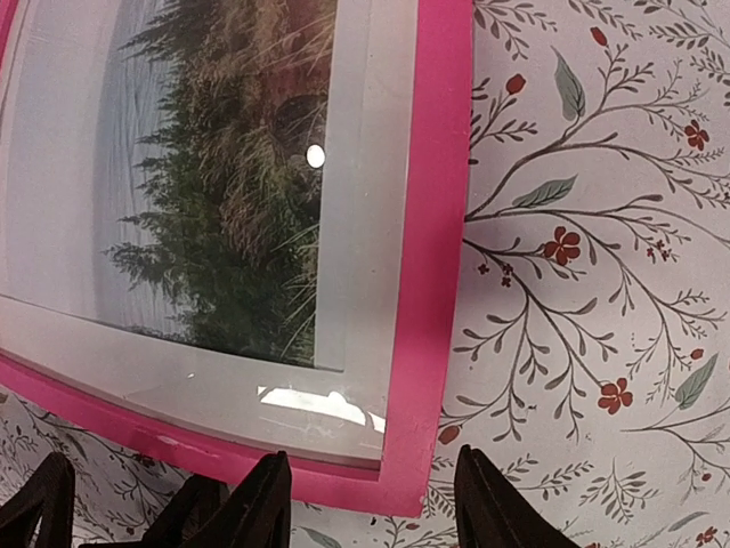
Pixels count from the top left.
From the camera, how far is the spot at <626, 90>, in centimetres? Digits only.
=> 12.9
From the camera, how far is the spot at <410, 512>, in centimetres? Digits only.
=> 14.8
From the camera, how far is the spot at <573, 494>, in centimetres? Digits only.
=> 15.5
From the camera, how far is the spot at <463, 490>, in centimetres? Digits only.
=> 8.8
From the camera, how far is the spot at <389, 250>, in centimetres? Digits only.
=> 14.4
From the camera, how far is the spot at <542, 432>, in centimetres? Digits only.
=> 15.3
